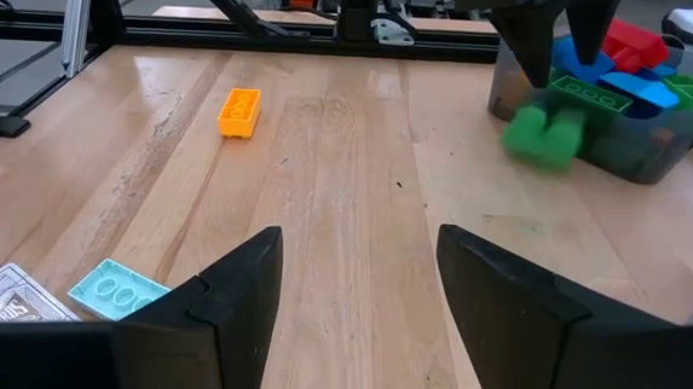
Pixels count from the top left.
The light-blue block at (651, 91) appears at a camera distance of 13.8 in.
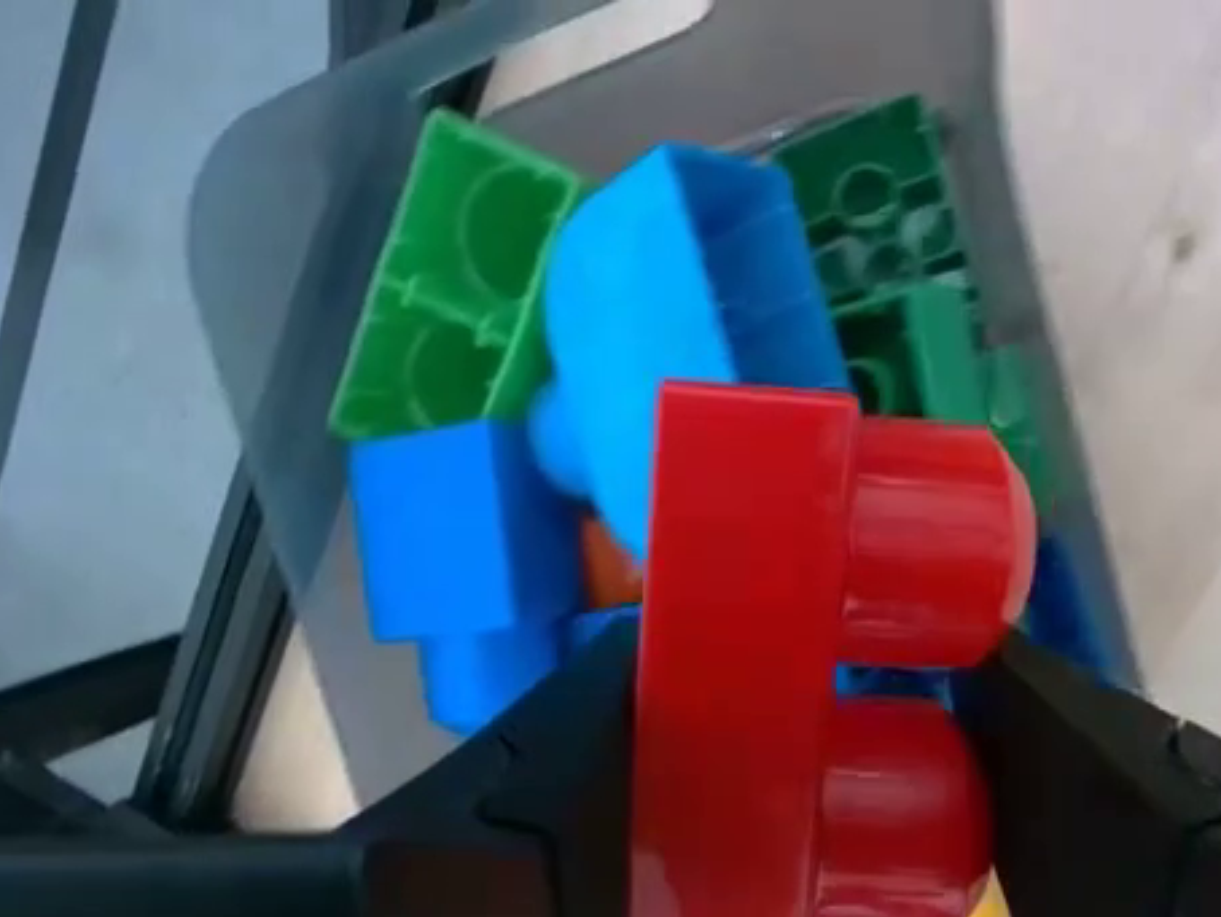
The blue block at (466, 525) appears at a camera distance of 6.1 in.
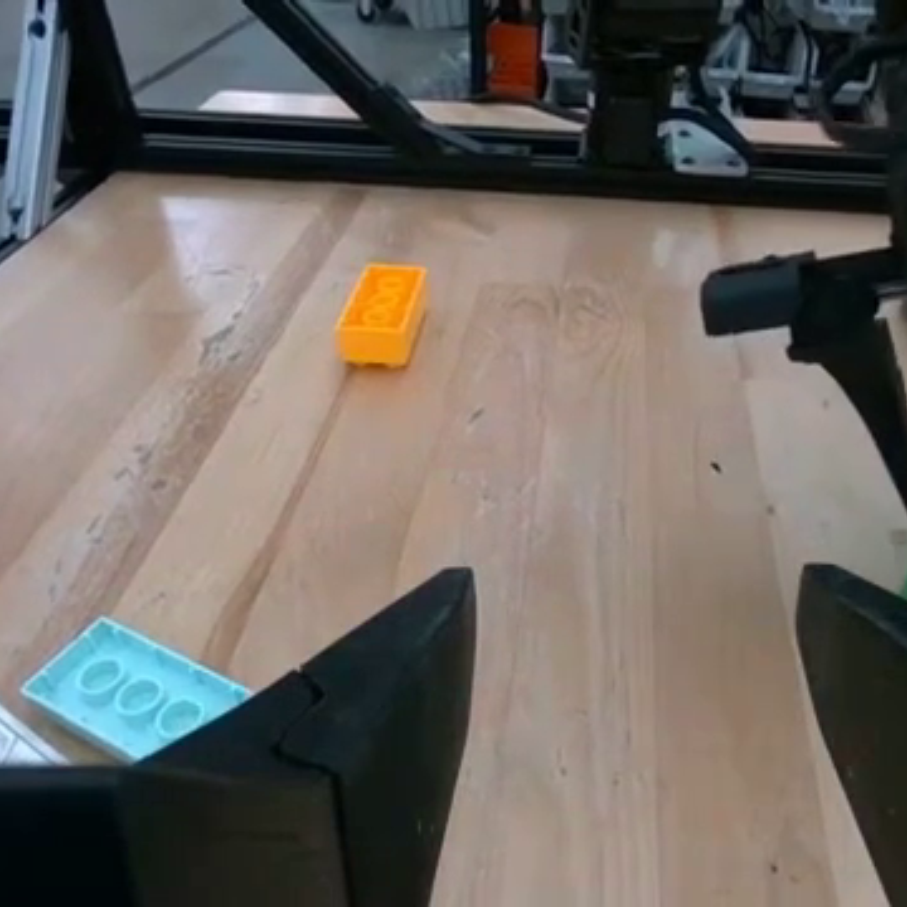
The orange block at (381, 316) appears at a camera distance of 15.4 in.
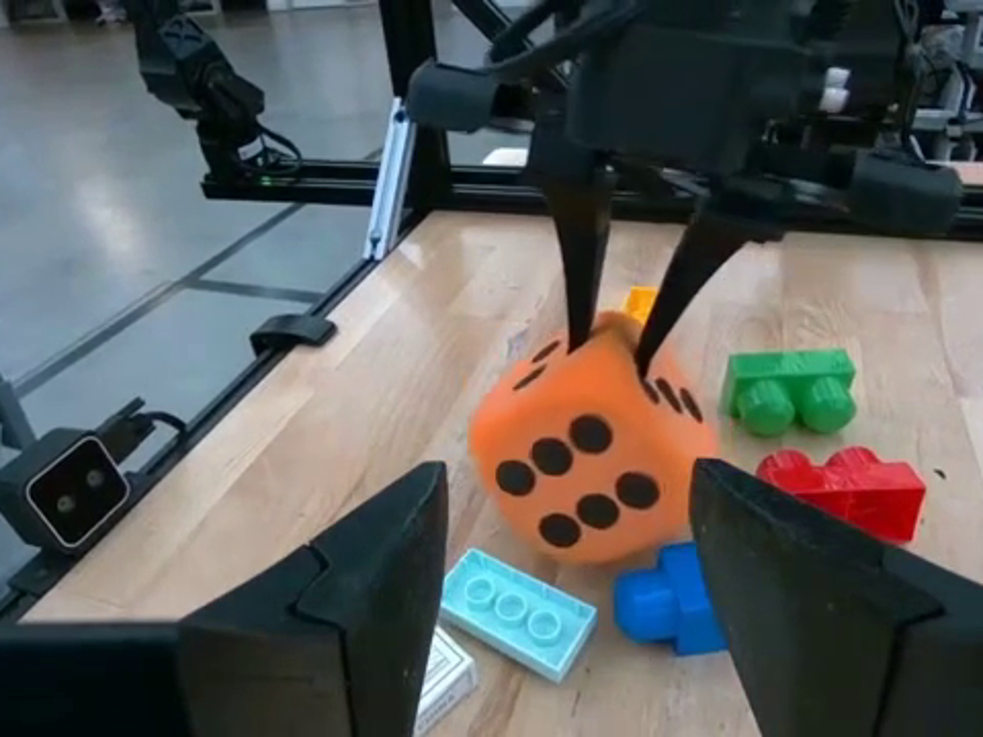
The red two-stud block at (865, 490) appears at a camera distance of 11.1 in.
